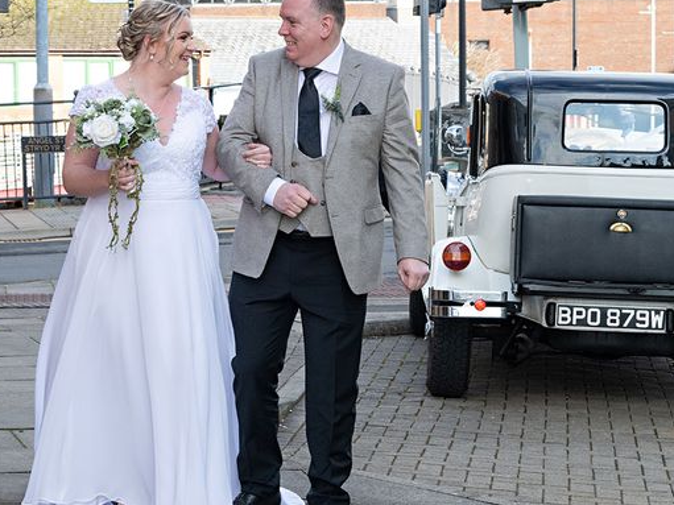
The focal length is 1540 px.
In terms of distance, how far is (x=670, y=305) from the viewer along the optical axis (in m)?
8.55

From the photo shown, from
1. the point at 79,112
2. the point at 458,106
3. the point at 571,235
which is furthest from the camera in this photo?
the point at 458,106

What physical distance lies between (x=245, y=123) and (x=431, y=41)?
70066mm

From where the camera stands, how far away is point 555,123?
953 centimetres

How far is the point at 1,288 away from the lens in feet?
50.1

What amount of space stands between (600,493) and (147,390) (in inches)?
90.6

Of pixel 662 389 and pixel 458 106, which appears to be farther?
pixel 458 106

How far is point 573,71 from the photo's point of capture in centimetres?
1022

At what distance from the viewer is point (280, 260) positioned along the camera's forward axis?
5.43 metres

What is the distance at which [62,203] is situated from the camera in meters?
25.7

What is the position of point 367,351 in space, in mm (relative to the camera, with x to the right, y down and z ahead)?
(216, 705, 10991)

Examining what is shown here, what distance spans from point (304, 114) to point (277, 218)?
1.27ft

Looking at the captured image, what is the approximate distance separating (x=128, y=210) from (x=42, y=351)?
0.66 m

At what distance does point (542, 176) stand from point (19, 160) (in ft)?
57.9

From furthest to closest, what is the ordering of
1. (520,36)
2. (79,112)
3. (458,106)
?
(458,106), (520,36), (79,112)

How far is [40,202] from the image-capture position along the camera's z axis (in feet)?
83.4

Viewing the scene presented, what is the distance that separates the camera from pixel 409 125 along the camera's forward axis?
5386 millimetres

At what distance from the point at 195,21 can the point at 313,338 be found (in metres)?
69.4

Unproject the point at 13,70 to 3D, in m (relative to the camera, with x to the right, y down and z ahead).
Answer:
(-11.53, -6.50, 55.12)

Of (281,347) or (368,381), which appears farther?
(368,381)

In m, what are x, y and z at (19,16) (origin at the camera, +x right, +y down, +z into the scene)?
(-7.30, -5.42, 35.46)

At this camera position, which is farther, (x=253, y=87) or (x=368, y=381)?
(x=368, y=381)

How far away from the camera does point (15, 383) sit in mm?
8464
